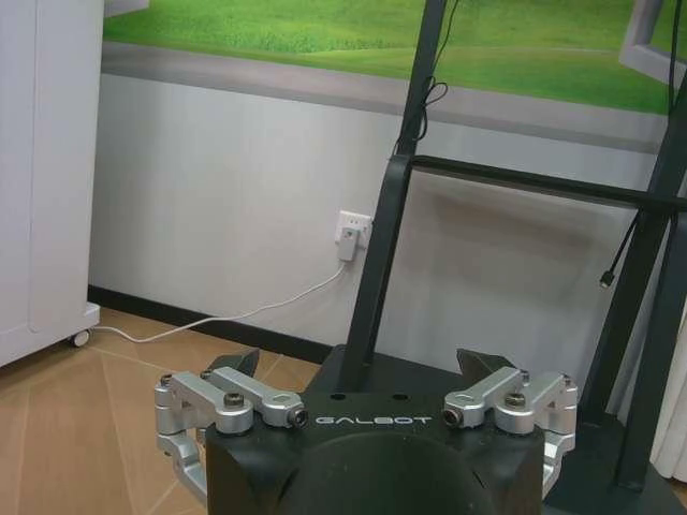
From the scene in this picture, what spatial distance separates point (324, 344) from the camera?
3.799 ft

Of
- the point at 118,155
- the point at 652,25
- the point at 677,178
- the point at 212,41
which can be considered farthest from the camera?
the point at 118,155

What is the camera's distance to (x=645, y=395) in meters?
0.700

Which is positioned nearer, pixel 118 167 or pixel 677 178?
pixel 677 178

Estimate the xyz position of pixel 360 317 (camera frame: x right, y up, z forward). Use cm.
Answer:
(4.4, -11.2, 81.8)

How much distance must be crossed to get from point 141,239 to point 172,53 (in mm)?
525

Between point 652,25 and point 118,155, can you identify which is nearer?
point 652,25

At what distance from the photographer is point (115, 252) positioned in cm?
125.1

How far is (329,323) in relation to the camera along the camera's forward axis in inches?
45.08

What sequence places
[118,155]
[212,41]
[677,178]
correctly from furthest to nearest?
[118,155]
[212,41]
[677,178]

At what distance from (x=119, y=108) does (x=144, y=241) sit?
0.378m

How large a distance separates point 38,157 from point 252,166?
478 millimetres

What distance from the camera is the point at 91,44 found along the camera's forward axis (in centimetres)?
84.9

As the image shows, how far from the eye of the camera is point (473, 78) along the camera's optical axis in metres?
0.964

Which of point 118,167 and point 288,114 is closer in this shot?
point 288,114

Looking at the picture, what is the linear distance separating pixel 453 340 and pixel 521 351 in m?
0.167

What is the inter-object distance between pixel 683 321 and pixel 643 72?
0.534m

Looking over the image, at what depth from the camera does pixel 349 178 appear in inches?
42.01

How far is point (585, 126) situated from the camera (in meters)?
0.932

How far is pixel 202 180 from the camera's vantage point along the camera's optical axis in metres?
1.152

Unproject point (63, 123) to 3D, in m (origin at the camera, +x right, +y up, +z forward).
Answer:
(-0.544, 0.270, 0.824)

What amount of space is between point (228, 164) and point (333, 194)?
301 millimetres

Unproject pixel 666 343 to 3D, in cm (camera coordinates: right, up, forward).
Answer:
(55.6, -14.3, 69.9)
